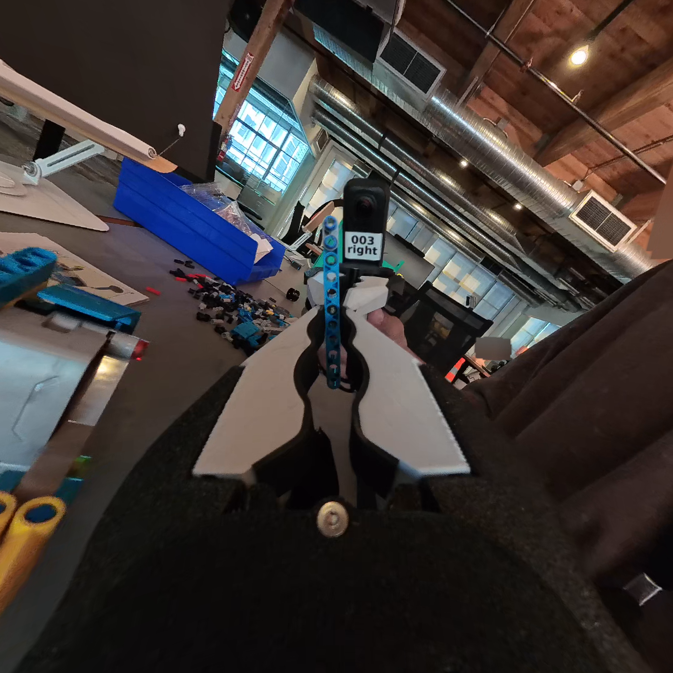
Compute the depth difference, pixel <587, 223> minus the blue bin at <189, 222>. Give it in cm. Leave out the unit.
257
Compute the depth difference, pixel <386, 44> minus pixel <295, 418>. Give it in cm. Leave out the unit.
274
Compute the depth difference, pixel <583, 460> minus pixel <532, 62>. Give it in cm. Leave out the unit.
-248
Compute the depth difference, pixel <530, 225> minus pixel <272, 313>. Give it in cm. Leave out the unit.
420
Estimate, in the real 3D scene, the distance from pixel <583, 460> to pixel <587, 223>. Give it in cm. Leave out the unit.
406
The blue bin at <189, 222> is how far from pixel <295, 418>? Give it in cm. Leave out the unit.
56
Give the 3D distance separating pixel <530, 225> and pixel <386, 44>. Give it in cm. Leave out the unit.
353
